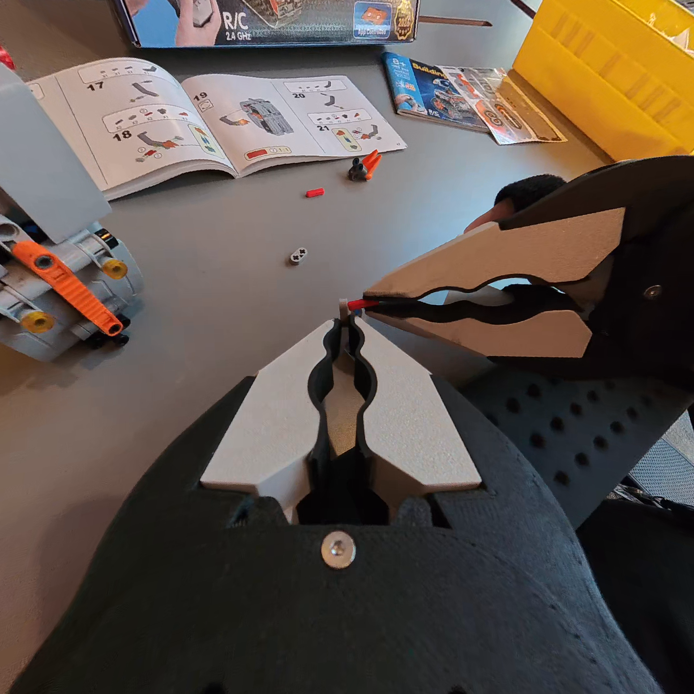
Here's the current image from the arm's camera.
camera-to-spot at pixel (508, 355) distance - 14 cm
range to the spot at pixel (656, 366) - 13 cm
lens-to-spot at pixel (642, 72) distance - 35 cm
camera proximity the spot at pixel (219, 625) vs the spot at pixel (350, 224) - The spot at pixel (219, 625)
range to the spot at pixel (390, 294) - 14 cm
the spot at pixel (530, 380) depth from viewpoint - 19 cm
Distance (the spot at pixel (508, 355), the spot at pixel (656, 366)) - 6 cm
